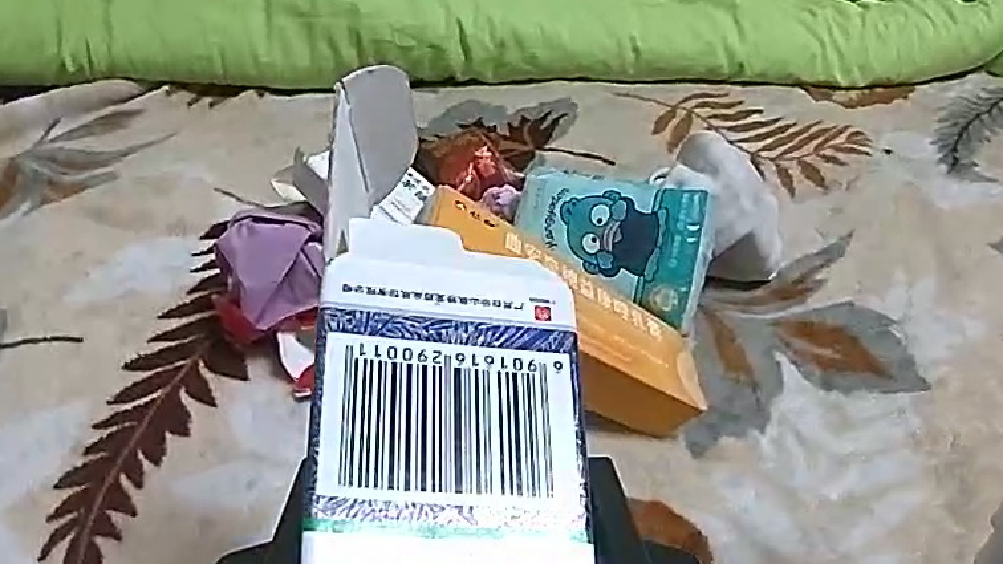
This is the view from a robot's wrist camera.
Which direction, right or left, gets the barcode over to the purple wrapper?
Left.
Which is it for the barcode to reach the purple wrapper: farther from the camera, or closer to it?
Farther.
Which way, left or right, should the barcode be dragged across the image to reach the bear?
Right.
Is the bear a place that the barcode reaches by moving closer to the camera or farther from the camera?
Farther.
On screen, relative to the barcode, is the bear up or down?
Up.
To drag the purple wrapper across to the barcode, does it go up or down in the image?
Down.
